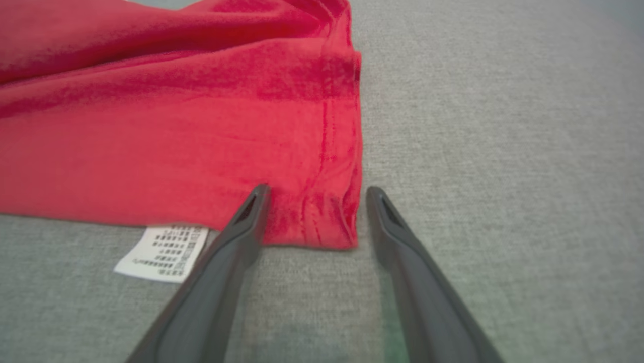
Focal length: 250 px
The scene depth at the care label at pixel column 164, row 251 is 9.0 cm.
The scene depth at point column 340, row 64 is 12.7 cm.
The scene depth at point column 136, row 64 is 13.7 cm.
The scene depth at point column 477, row 226 is 9.5 cm.
The scene depth at point column 103, row 271 is 8.8 cm.
